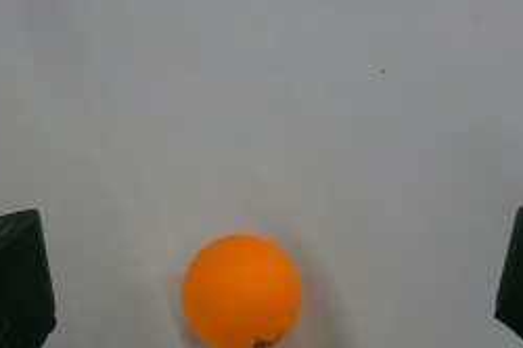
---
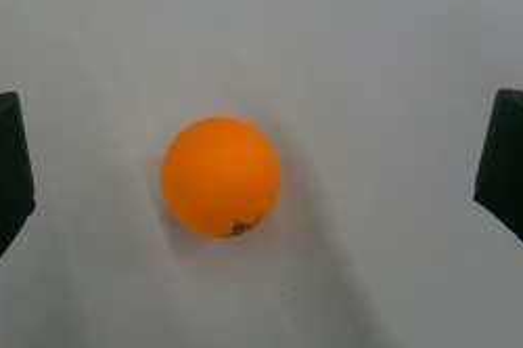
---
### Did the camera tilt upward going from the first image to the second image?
no

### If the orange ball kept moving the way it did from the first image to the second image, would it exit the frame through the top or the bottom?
the top

